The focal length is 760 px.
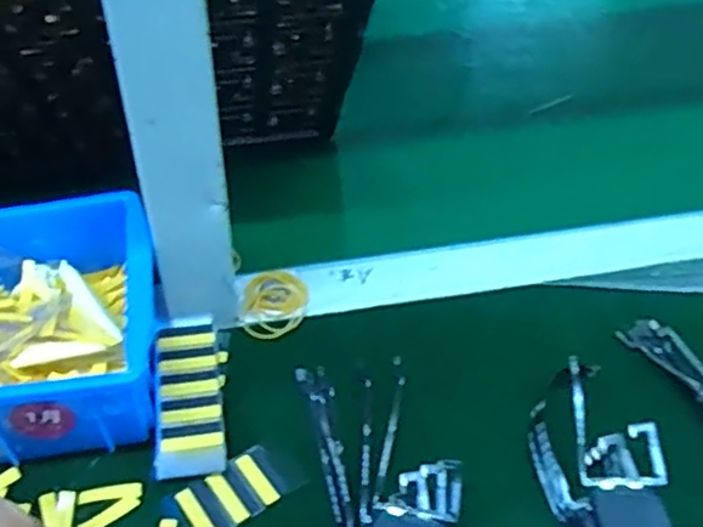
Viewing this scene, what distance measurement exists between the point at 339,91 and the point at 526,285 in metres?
0.179

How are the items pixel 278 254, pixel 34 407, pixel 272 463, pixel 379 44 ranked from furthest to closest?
pixel 379 44, pixel 278 254, pixel 272 463, pixel 34 407

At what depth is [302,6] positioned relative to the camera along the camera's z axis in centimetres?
40.4

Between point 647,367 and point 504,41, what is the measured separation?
398mm

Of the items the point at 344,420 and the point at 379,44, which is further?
the point at 379,44

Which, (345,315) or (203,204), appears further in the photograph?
(345,315)

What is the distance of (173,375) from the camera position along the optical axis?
0.398 m

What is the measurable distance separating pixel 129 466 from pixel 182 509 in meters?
0.037

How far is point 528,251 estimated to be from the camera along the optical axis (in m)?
0.497

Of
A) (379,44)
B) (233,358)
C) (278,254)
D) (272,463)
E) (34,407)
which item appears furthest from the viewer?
(379,44)

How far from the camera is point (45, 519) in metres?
0.340

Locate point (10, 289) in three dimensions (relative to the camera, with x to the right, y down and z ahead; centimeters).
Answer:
(-20.1, 1.5, 43.0)

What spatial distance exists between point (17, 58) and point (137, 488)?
9.35 inches

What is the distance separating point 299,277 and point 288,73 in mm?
127

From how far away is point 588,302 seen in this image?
0.458 meters

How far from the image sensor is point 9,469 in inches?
14.06

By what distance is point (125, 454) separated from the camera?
367 millimetres

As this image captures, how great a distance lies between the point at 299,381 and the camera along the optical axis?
407 mm

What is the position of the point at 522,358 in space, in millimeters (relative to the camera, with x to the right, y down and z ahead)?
(94, 54, 427)

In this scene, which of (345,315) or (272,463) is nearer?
(272,463)

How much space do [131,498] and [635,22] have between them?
66.9 cm

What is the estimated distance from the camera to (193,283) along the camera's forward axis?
0.413 m

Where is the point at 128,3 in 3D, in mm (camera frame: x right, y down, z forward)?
(-88, -102, 298)
